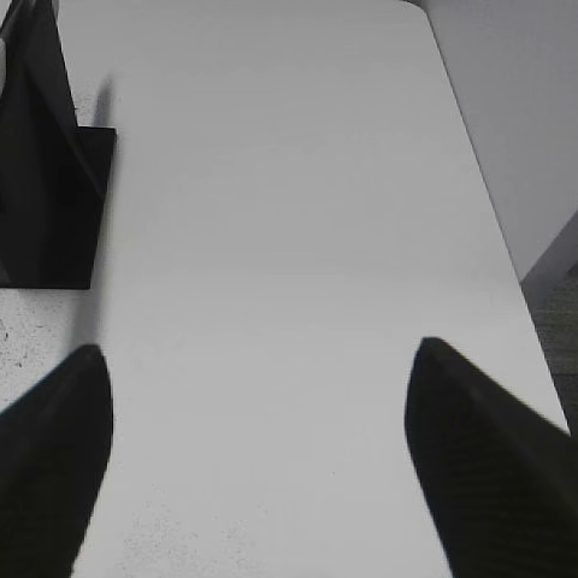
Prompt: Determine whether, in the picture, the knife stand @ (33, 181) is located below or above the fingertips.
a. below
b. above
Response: b.

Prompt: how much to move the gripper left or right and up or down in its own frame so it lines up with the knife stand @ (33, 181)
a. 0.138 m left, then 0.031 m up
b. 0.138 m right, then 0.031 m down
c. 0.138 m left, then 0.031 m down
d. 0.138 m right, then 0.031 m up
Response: c.

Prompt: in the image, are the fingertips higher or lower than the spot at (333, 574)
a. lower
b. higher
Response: b.

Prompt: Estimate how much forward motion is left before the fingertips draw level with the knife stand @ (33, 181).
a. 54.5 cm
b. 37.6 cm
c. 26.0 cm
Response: c.

